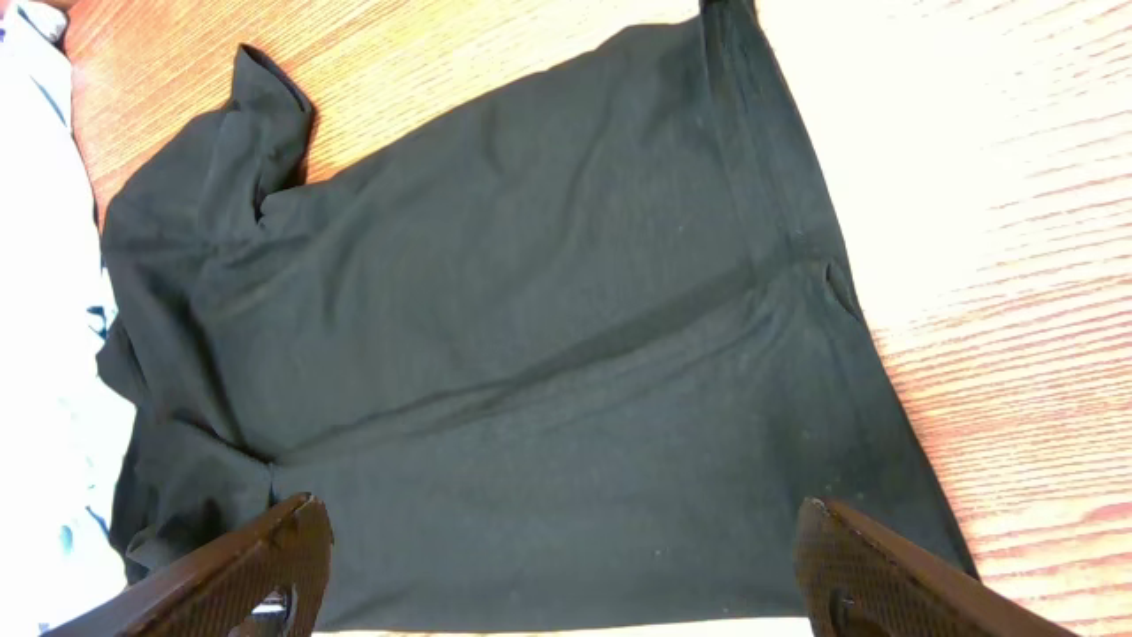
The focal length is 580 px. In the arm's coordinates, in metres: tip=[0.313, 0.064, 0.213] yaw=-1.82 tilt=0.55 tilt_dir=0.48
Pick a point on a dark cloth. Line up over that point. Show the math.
Dark cloth: at (513, 338)
Where the gripper would land: (723, 370)
Offset right in the image ≈ -0.125 m
Offset up in the image ≈ 0.013 m
Image right, in the arm's axes = (cos(yaw), sin(yaw)) = (cos(-1.82), sin(-1.82)) = (-0.247, -0.969)
Image up, in the arm's axes = (-sin(yaw), cos(yaw)) = (0.969, -0.247)
Move = offset right × image right + offset up × image up = -0.125 × (-0.247, -0.969) + 0.013 × (0.969, -0.247) = (0.043, 0.118) m
Target = tip + move = (0.313, 0.064) + (0.043, 0.118) = (0.356, 0.182) m
Distance to move = √(0.043² + 0.118²) = 0.126 m
Lined up already (within 0.02 m)? 0.126 ≥ 0.02, so no
